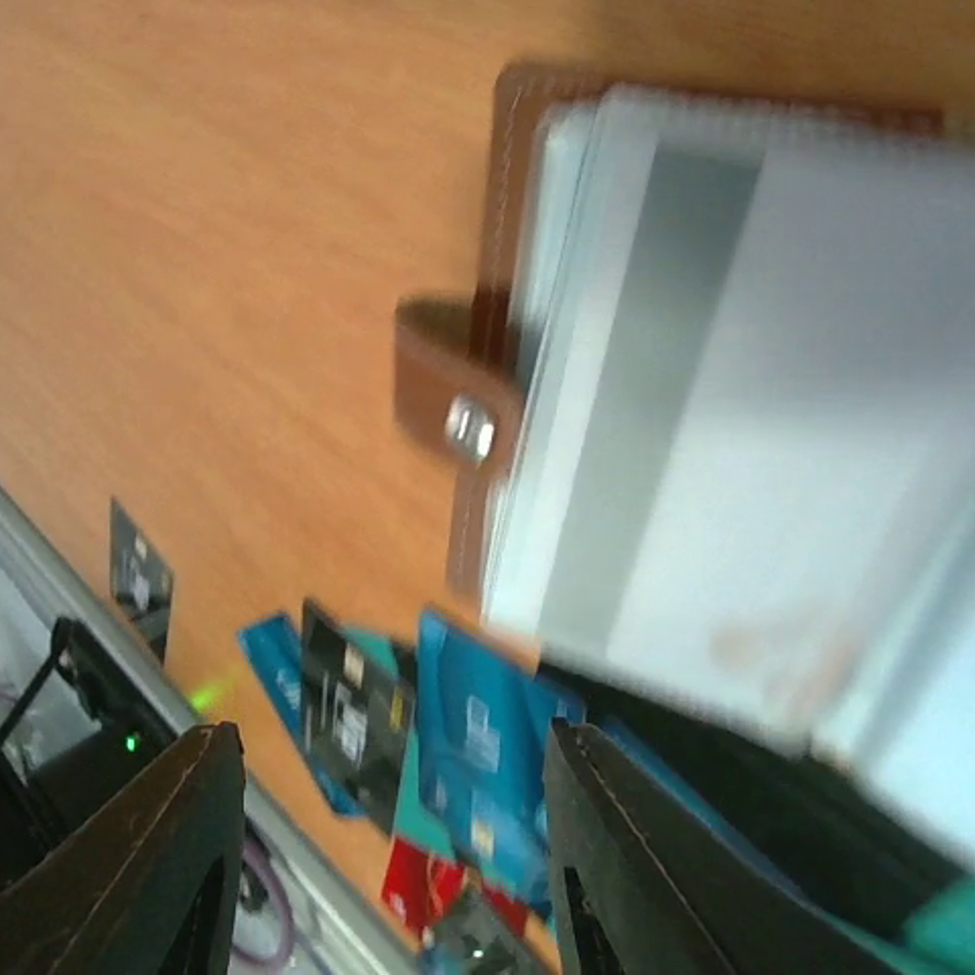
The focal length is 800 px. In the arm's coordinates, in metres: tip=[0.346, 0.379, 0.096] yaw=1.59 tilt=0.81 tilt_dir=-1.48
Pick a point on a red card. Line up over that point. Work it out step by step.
Red card: at (423, 884)
Spot straight below the gripper: (649, 574)
Error right in the picture ≈ -0.077 m
Error up in the picture ≈ -0.191 m
Picture right, in the arm's axes = (cos(yaw), sin(yaw)) = (cos(1.59), sin(1.59)) = (-0.019, 1.000)
Picture up, in the arm's axes = (-sin(yaw), cos(yaw)) = (-1.000, -0.019)
Move = error right × picture right + error up × picture up = -0.077 × (-0.019, 1.000) + (-0.191) × (-1.000, -0.019) = (0.192, -0.073) m
Target = tip + move = (0.346, 0.379) + (0.192, -0.073) = (0.538, 0.306) m
Length of the move = √(0.192² + (-0.073)²) = 0.205 m
Already lined up (within 0.02 m)? 0.205 ≥ 0.02, so no
